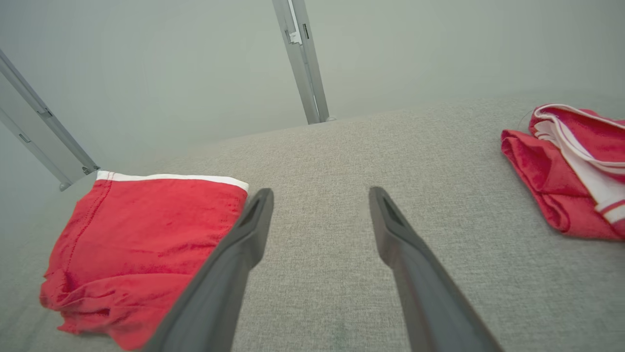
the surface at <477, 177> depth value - 221 mm
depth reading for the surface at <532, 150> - 200 mm
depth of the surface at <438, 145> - 272 mm
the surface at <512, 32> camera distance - 486 mm
